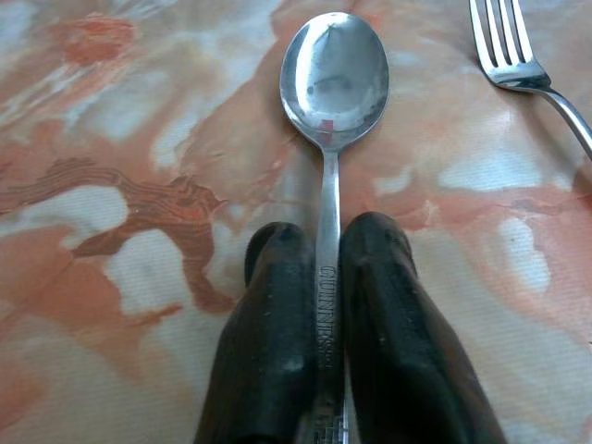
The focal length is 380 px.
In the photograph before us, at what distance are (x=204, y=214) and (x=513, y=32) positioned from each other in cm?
14.7

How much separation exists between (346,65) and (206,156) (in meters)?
0.062

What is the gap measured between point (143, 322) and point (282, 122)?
82mm

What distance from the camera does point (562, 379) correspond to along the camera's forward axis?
0.089m

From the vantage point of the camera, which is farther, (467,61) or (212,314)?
(467,61)

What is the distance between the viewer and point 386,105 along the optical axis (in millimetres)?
138

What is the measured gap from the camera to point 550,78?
14.2 centimetres

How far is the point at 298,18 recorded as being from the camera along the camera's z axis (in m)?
0.174

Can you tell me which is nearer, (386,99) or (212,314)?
(212,314)

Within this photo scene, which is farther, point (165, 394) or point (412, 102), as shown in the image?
point (412, 102)

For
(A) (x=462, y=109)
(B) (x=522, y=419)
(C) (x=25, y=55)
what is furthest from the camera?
(C) (x=25, y=55)

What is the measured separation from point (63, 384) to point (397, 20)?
18.3 cm

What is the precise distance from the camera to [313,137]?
5.12 inches

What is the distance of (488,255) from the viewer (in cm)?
10.7

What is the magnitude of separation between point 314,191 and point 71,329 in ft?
0.265

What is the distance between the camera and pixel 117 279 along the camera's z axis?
112mm

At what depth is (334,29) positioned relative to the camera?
14.2 centimetres

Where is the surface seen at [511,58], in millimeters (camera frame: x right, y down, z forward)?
(84, -65, 148)

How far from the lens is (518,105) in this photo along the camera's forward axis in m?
0.136

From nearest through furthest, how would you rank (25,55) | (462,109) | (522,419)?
(522,419), (462,109), (25,55)

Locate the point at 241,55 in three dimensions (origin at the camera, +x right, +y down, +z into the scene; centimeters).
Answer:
(-2.5, -7.3, 16.3)

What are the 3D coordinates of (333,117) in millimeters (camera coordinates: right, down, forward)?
(13, -39, 140)

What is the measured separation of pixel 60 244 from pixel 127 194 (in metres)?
0.025
